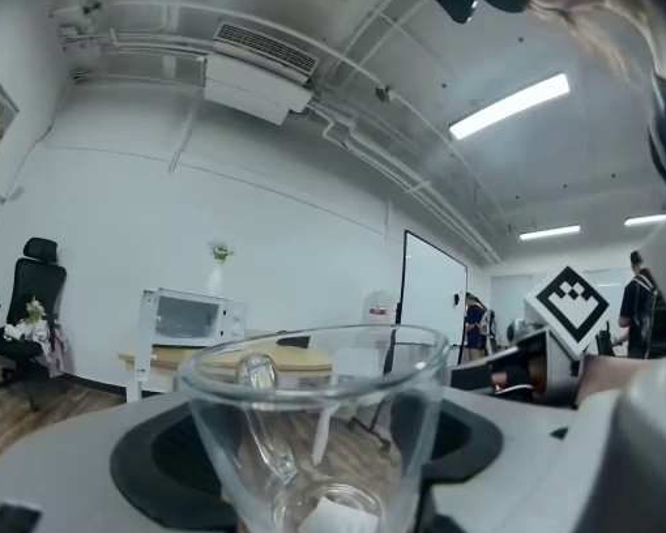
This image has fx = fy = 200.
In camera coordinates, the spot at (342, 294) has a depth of 2.26 metres.
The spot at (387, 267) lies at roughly 2.74 metres from the camera.
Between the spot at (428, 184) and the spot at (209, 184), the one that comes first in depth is the spot at (209, 184).
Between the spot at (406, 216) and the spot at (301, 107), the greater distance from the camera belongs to the spot at (406, 216).
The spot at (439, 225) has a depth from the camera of 3.79 metres.
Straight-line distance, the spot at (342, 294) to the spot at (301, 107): 2.06 metres.
